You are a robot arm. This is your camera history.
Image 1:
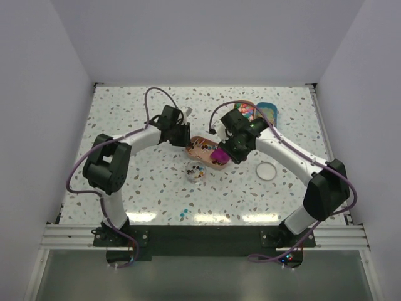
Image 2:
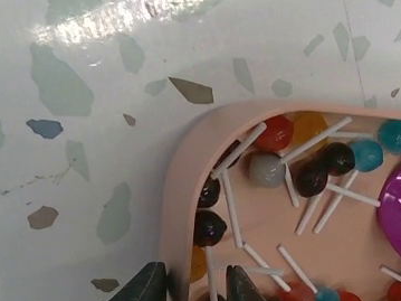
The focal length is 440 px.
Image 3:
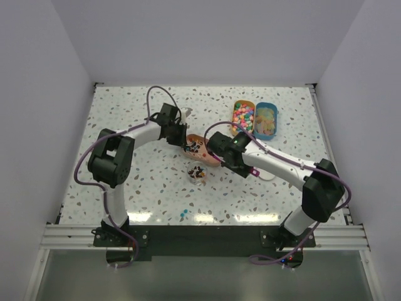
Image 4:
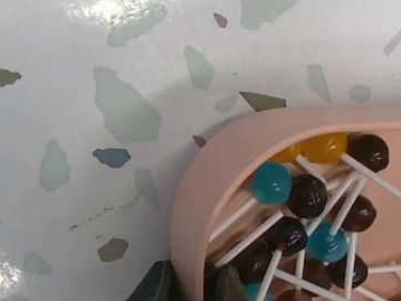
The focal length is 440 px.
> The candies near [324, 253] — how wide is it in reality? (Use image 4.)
I'd put it at 14 mm.
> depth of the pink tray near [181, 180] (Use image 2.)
That's 140 mm.
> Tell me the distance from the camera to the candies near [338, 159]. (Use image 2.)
About 172 mm from the camera.
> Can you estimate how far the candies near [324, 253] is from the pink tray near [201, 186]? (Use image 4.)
Looks like 58 mm.
